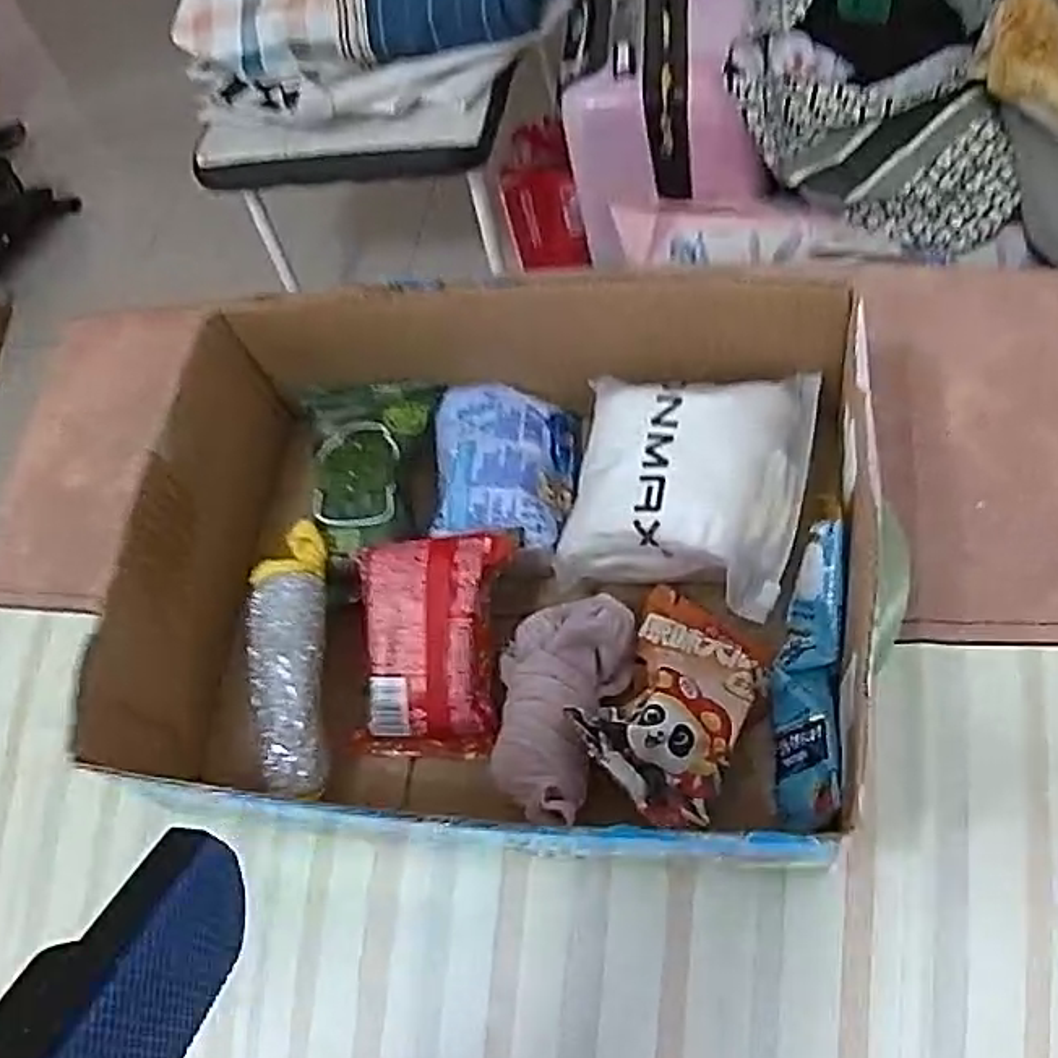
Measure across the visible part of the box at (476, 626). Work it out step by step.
Real size ~ 25.9 cm
Edges: (464, 829), (496, 288)
Size in the image = sqrt((496 - 464)**2 + (829 - 288)**2) = 542 px
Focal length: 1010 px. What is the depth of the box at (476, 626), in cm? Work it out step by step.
Distance from the camera = focal length * real size / size in the image = 1010 * 25.9 / 542 = 48.3 cm
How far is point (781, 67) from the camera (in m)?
1.058
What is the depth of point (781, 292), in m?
0.448
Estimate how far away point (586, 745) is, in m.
0.432
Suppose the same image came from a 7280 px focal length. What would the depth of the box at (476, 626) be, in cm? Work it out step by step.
Distance from the camera = focal length * real size / size in the image = 7280 * 25.9 / 542 = 347.9 cm
